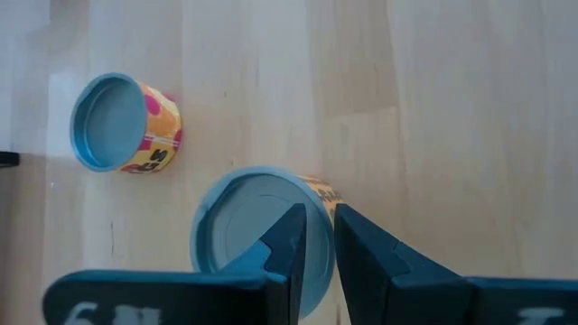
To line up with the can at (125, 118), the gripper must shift left.
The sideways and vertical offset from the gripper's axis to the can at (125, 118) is 11.6 cm to the left and 2.0 cm up.
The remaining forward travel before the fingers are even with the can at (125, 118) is 8.6 cm.
